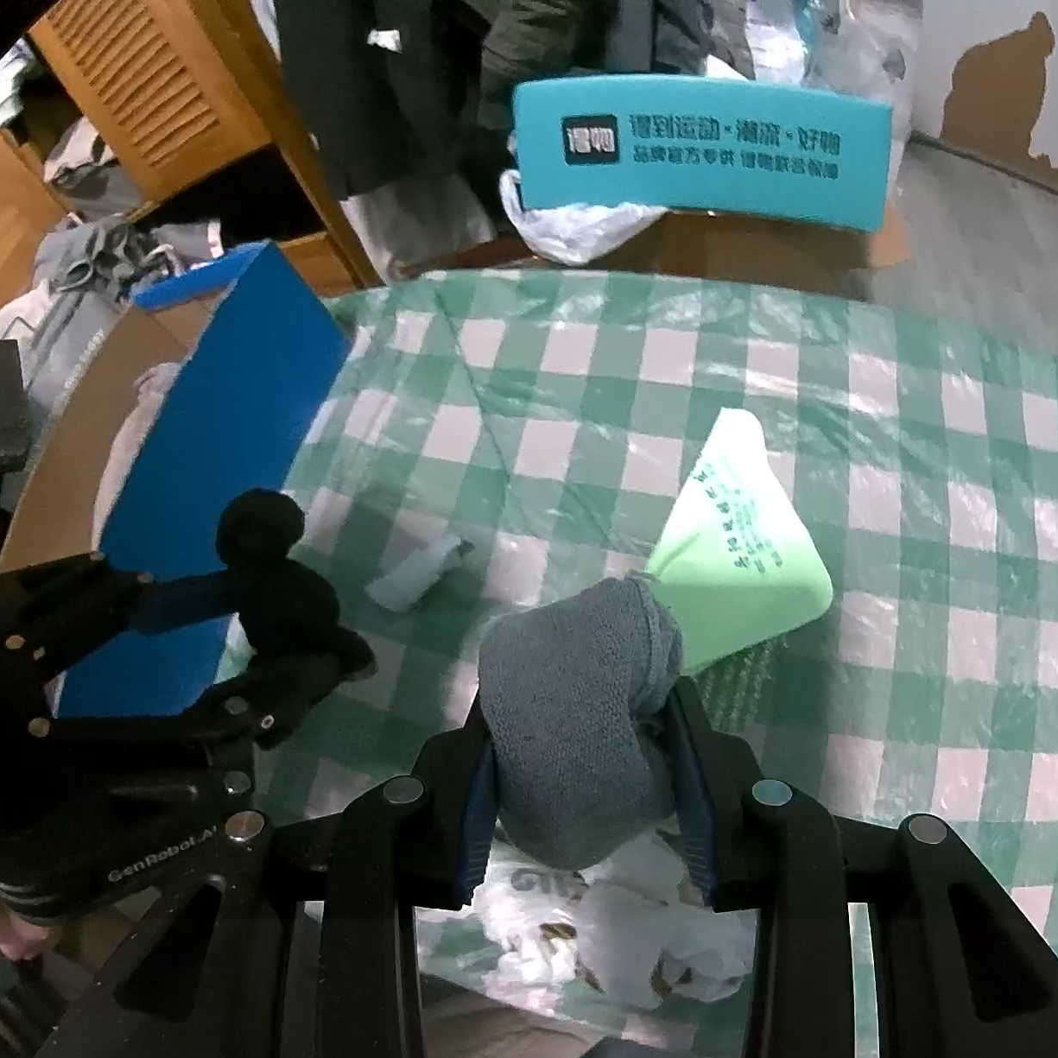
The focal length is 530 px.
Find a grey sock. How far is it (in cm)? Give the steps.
Pixel: (571, 672)
Endpoints: (493, 741), (657, 713)
Span in the image = √((657 − 493)² + (741 − 713)²) = 166 px
Actual span ≈ 3.3 cm
Distance from the camera = focal length × actual span ÷ span in the image = 530 × 3.3 ÷ 166 = 10.5 cm
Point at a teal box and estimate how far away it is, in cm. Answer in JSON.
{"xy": [768, 149], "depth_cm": 34.3}
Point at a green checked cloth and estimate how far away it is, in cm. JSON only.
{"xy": [1007, 664], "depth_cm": 20.2}
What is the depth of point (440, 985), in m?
0.179
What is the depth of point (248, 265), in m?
0.227
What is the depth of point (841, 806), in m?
0.199
